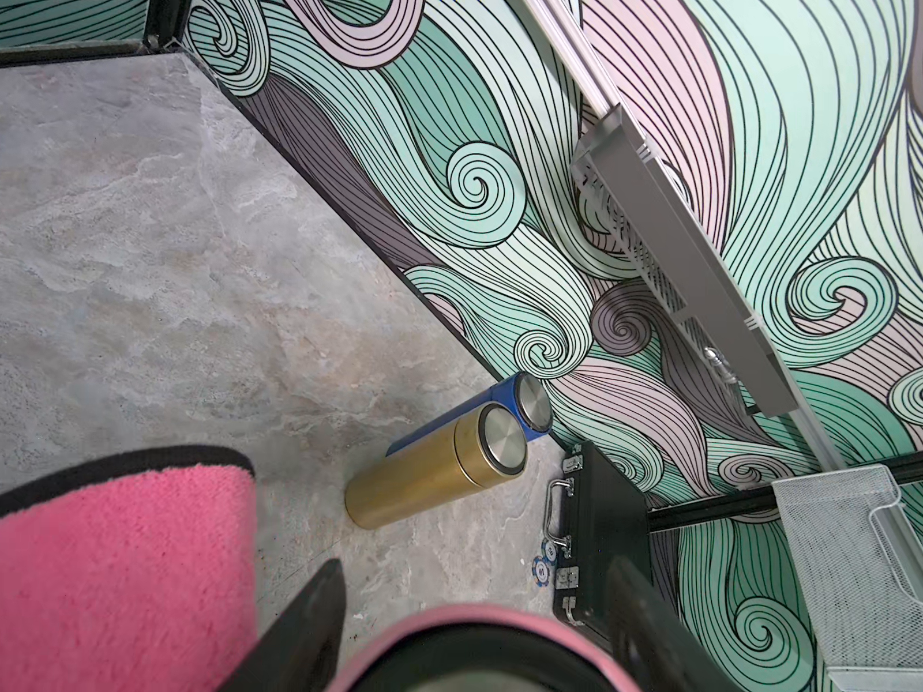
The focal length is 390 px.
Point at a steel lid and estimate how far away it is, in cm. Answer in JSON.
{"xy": [531, 392], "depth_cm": 38.5}
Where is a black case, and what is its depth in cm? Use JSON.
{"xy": [604, 522], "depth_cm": 67.1}
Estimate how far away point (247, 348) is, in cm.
43.7
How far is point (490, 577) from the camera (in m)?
0.54
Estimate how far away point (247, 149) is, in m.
0.56
